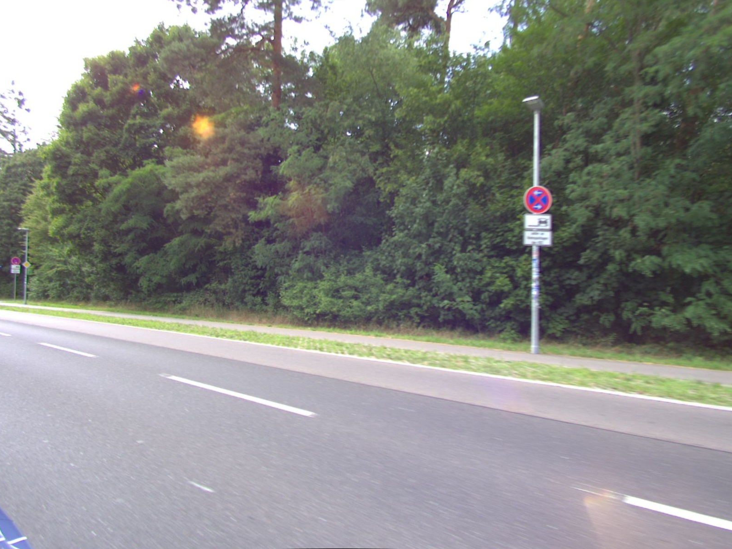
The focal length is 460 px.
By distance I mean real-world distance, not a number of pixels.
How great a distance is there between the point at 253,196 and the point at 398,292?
345 inches

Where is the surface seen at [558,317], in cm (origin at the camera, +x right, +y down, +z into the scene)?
(532, 116, 1295)

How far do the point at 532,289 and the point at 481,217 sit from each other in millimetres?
2515

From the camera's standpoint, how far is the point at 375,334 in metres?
13.4

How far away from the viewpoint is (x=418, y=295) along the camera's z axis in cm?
1505

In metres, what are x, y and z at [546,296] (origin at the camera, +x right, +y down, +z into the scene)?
(4.81, 0.58, 12.43)

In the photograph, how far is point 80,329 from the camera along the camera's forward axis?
13.9m

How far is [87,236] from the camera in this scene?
82.3 ft

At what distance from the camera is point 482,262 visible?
530 inches

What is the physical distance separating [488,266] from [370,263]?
4.84 m

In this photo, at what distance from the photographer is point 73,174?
24945mm

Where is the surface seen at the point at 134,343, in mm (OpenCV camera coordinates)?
(-5476, 1582, 10526)

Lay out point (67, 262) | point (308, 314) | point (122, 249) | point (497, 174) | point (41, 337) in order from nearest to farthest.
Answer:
point (41, 337)
point (497, 174)
point (308, 314)
point (122, 249)
point (67, 262)

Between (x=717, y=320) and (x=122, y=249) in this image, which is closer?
(x=717, y=320)

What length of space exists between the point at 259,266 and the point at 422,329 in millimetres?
8775

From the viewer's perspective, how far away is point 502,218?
16.2 meters

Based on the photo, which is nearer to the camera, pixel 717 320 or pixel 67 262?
pixel 717 320

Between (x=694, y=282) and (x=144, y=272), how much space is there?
23.8 meters

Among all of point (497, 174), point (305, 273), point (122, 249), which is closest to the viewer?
point (497, 174)

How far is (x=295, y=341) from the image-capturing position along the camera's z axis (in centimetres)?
1080

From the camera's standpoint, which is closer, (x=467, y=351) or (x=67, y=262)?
(x=467, y=351)

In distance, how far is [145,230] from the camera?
23.0 metres

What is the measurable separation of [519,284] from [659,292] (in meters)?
3.39
